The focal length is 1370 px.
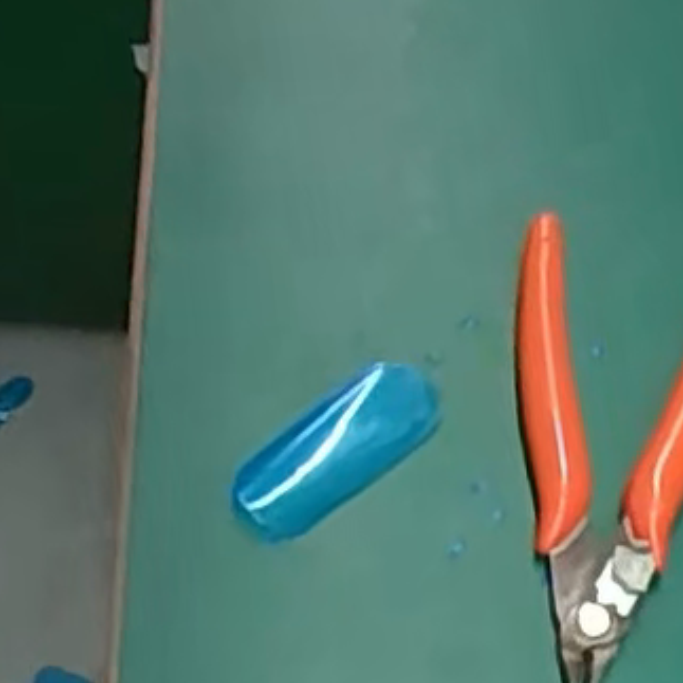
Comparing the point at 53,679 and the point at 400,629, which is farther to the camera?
the point at 53,679

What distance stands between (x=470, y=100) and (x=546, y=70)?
0.025m

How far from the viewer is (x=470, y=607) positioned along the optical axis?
319 millimetres

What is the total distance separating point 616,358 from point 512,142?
7.2cm

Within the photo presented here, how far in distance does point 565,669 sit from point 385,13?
0.204m

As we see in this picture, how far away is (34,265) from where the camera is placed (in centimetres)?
111.2

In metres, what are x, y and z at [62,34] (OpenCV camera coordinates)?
(-0.161, -0.176, 0.810)

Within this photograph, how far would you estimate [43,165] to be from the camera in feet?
3.044

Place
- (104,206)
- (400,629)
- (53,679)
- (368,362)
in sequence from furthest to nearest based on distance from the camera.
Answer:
(53,679)
(104,206)
(368,362)
(400,629)

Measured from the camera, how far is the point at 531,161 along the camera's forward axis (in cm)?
38.2

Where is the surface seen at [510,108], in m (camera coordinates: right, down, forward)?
(0.047, -0.065, 0.391)

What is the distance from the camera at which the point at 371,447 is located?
34.0 centimetres

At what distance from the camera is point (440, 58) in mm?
406

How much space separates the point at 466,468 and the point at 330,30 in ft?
0.485

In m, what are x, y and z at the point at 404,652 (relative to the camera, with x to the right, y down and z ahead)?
(0.015, 0.072, 0.314)

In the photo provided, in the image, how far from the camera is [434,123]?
0.391 m

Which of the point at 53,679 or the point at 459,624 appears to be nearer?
the point at 459,624

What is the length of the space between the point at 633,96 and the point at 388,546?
15.7 cm

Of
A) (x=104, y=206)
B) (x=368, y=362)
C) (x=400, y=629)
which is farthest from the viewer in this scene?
(x=104, y=206)

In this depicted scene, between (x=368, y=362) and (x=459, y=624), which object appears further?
(x=368, y=362)

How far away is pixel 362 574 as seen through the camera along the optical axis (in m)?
0.323

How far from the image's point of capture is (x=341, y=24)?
0.412 metres
